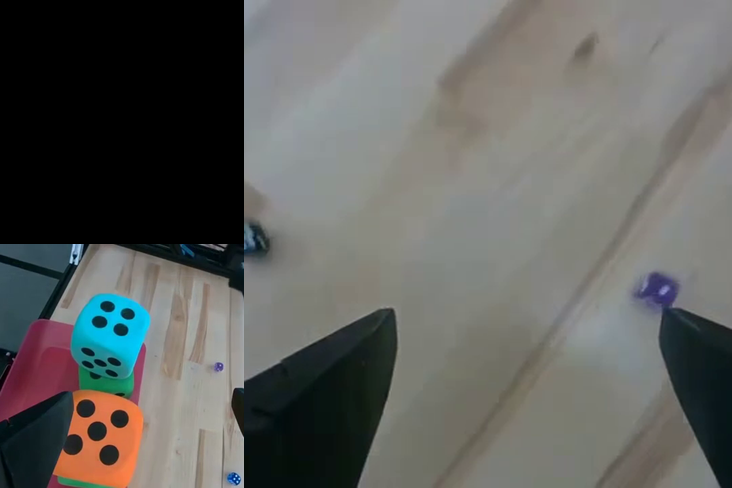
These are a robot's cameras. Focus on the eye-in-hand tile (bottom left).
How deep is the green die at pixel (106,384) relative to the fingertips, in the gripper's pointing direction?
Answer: 17.9 cm.
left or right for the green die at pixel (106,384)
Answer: Left.
